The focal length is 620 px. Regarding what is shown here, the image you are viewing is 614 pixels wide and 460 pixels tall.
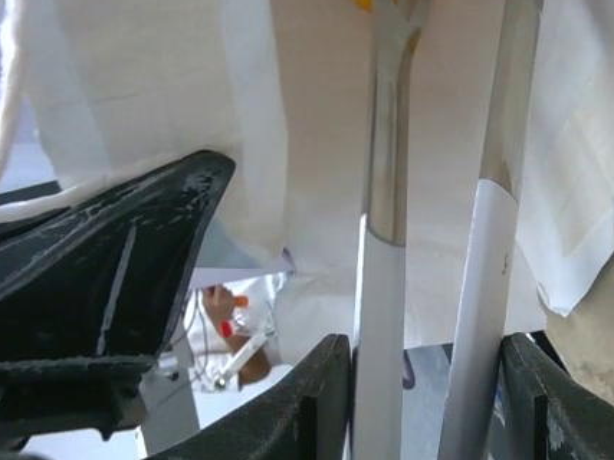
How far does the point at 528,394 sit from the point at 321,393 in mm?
35

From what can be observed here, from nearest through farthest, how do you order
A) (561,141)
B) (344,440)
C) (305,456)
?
(305,456) < (344,440) < (561,141)

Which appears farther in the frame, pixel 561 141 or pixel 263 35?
pixel 561 141

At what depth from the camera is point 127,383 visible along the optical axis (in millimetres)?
235

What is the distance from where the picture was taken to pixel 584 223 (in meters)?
0.226

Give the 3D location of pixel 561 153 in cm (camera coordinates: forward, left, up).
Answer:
(23.4, -10.0, 3.1)

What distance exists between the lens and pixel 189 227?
0.722 ft

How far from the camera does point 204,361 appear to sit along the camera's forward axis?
1426mm

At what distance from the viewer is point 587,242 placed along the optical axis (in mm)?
226

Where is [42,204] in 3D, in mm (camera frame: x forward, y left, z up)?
(205, 77, 7)

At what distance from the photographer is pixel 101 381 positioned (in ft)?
0.763

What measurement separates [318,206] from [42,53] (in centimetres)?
11.1

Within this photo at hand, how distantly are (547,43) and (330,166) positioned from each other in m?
0.097

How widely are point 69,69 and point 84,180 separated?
0.037 m

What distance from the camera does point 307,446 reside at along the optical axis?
0.302 feet

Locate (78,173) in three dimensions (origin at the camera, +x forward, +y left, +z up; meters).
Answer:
(0.200, 0.065, 0.016)

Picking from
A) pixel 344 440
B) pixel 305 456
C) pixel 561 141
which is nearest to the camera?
pixel 305 456

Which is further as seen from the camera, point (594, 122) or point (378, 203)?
point (594, 122)

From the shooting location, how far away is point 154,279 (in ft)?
0.742

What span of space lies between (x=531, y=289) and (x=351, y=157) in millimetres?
103

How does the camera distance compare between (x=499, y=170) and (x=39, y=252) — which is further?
(x=39, y=252)

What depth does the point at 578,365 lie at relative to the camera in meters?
0.250

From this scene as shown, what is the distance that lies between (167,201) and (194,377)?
125.2cm
